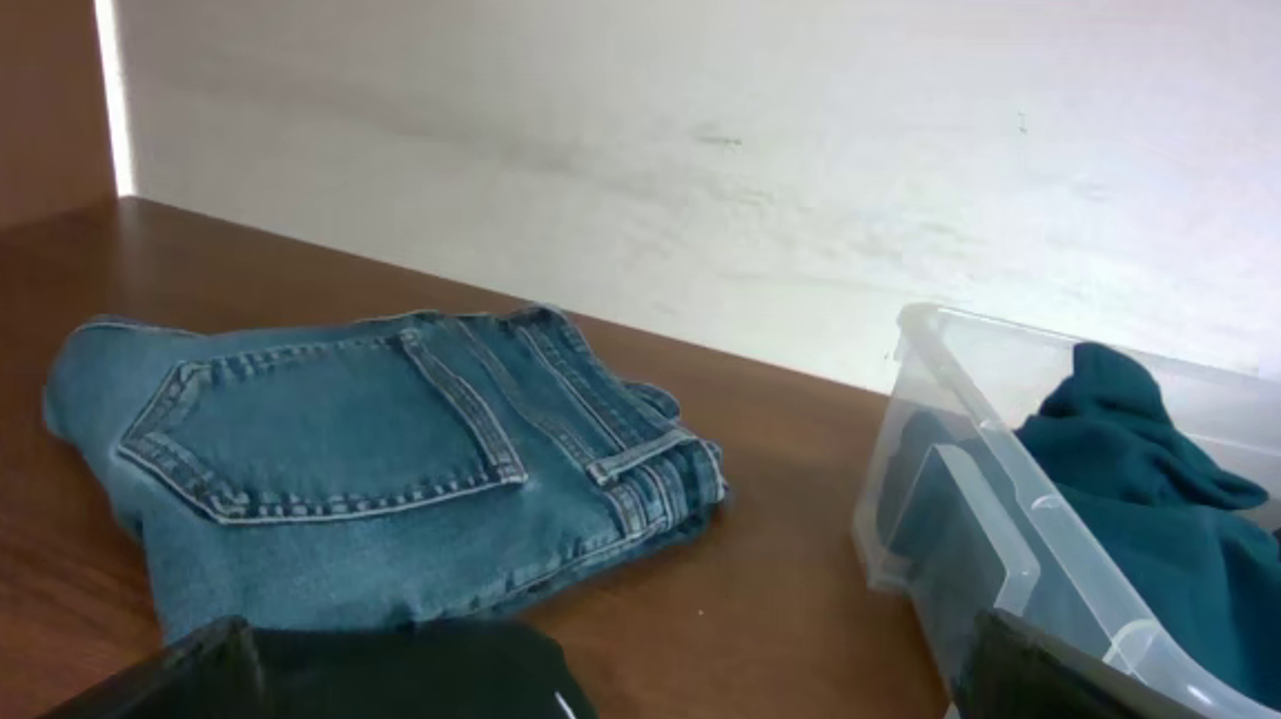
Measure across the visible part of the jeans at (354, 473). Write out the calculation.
Physical span ≈ 26.3 cm
Edge pixels: (98, 479), (717, 466)
Span in pixels = √((717 − 98)² + (479 − 466)²) = 619 px
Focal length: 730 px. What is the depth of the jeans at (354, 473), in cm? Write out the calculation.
Depth = focal length × physical span ÷ span in pixels = 730 × 26.3 ÷ 619 = 31.0 cm
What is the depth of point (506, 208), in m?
0.618
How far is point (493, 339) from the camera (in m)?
0.444
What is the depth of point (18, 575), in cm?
29.1
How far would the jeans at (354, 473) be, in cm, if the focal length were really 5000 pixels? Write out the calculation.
Depth = focal length × physical span ÷ span in pixels = 5000 × 26.3 ÷ 619 = 212.4 cm
